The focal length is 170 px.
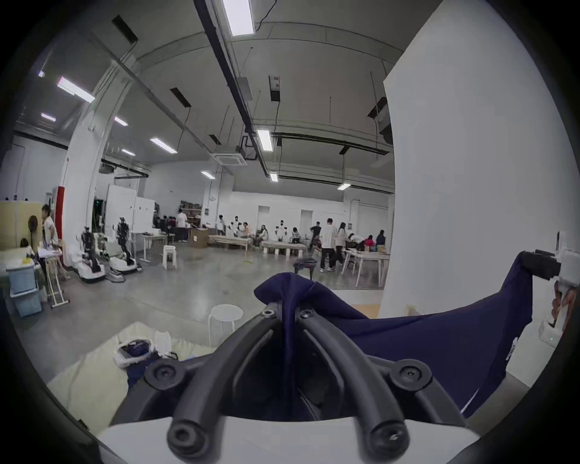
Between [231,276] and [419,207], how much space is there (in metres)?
3.929

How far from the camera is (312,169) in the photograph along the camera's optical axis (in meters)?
9.141

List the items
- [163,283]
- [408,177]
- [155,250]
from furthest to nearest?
1. [155,250]
2. [163,283]
3. [408,177]

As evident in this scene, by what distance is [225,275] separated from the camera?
395.4 centimetres

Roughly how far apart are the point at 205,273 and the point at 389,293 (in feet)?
12.733

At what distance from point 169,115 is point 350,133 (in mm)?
6387

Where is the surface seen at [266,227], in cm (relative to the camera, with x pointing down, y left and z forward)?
(-24.0, 120.0, 852.4)

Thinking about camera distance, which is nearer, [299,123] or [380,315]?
[380,315]

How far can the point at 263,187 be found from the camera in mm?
8556

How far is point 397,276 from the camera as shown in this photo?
1216 millimetres

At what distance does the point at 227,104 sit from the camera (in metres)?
4.717

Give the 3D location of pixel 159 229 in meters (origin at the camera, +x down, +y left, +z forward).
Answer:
(-0.097, 3.887, 4.138)

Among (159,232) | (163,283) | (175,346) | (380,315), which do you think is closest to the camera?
(175,346)

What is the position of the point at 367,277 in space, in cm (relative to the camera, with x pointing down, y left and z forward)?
(136.8, -234.0, 477.5)

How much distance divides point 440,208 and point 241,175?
8.924m

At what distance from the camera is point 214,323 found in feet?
6.140

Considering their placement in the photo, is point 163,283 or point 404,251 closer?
point 404,251

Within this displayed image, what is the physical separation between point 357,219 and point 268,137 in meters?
6.342

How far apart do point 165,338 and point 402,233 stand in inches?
71.40

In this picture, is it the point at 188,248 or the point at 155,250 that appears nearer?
the point at 155,250

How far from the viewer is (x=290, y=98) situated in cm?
449.0

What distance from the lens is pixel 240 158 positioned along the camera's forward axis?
5.154 m

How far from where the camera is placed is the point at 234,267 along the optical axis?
469.0cm
